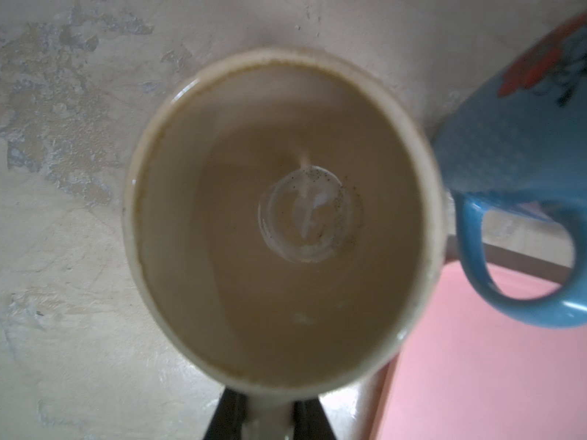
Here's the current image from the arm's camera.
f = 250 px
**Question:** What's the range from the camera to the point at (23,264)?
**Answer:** 145 millimetres from the camera.

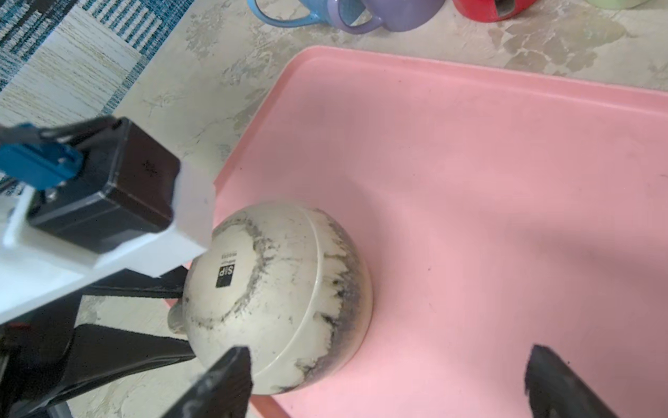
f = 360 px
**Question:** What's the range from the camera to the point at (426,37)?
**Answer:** 307 millimetres from the camera.

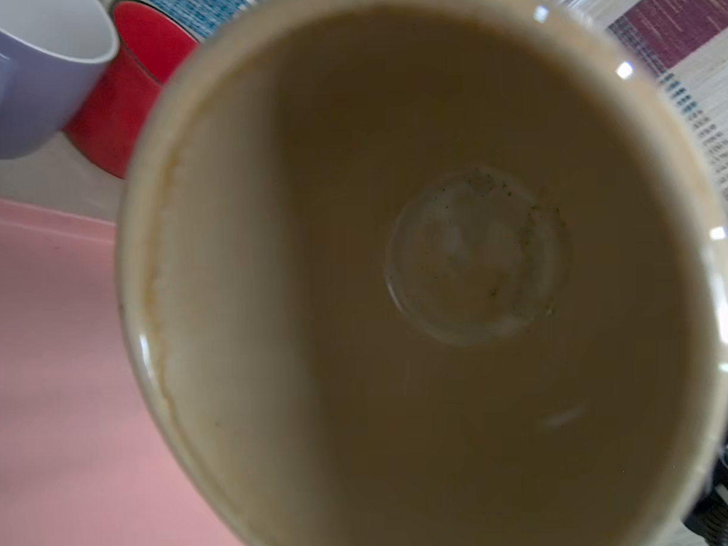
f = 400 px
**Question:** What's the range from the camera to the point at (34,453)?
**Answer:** 199 millimetres from the camera.

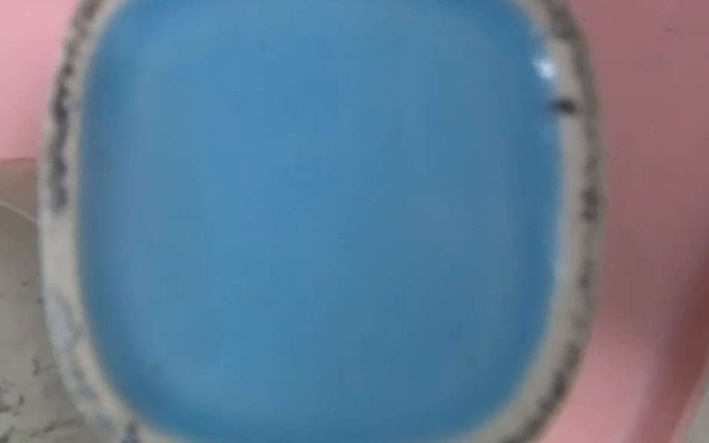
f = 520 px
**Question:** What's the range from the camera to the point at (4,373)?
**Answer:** 99 millimetres from the camera.

